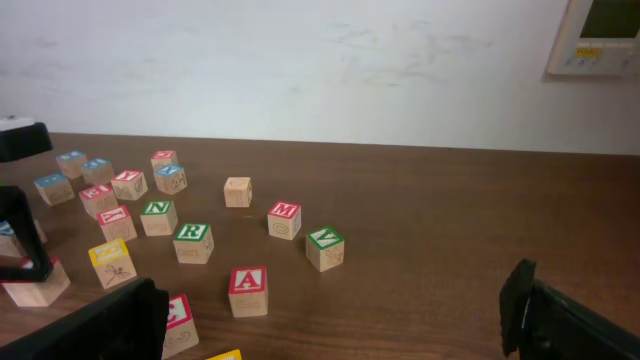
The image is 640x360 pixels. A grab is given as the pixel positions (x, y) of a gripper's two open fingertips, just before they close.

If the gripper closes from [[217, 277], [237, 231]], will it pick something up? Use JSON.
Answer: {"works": false, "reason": "misses"}

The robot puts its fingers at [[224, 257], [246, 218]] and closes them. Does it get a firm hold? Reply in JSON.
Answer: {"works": false, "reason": "misses"}

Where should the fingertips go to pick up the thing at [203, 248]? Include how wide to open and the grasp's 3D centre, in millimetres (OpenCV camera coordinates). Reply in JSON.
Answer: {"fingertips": [[170, 256], [219, 247]], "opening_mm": 50, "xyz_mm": [-130, 78, 347]}

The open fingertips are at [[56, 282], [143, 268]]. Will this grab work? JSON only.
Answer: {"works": false, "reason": "blocked"}

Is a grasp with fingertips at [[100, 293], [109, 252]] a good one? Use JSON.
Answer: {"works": true}

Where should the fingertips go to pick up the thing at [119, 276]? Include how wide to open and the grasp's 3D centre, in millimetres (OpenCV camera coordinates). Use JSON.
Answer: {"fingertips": [[85, 280], [143, 258]], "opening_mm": 52, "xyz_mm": [-203, 91, 325]}

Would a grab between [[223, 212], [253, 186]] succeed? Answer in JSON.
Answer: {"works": true}

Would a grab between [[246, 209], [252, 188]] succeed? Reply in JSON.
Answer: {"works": true}

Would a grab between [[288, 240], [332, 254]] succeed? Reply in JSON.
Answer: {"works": false, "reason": "finger_hits_object"}

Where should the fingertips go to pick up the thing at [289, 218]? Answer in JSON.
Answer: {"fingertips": [[266, 221], [306, 231]]}

